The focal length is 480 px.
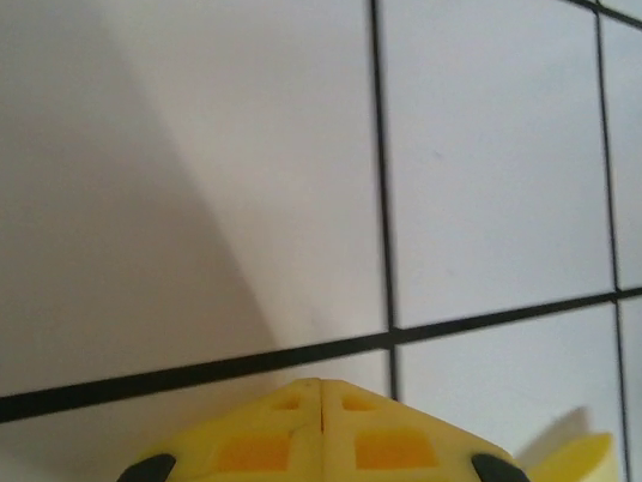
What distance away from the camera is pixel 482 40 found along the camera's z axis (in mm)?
132

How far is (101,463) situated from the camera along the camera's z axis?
3.08 inches

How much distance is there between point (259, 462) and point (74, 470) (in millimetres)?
31

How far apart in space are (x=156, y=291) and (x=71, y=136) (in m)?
0.03

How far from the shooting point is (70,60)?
77 mm

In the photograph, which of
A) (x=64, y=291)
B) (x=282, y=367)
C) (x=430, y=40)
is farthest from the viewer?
(x=430, y=40)

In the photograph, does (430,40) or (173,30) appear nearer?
(173,30)

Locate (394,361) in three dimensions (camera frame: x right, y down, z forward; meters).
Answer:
(0.017, 0.028, 0.112)

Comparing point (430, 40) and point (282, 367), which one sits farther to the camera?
point (430, 40)

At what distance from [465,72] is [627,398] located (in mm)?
126

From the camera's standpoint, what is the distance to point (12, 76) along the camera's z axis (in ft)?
0.24

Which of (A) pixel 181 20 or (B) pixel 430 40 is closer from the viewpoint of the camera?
(A) pixel 181 20

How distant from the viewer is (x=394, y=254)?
11.3 cm

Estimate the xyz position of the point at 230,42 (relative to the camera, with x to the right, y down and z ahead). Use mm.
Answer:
(-18, -39, 93)

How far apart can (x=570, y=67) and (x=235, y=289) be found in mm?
134

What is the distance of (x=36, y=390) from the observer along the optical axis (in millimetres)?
74

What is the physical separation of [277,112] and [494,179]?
0.222ft

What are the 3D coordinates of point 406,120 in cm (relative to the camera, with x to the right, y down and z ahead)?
(2.1, -3.0, 11.6)

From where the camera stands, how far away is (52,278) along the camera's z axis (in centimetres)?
7.5

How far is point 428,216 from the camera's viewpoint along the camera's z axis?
11.9 cm

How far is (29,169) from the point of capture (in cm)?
7.4

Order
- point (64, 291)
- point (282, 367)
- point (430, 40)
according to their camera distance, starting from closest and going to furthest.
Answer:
point (64, 291) < point (282, 367) < point (430, 40)

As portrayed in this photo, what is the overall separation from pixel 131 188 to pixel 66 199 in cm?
1.0
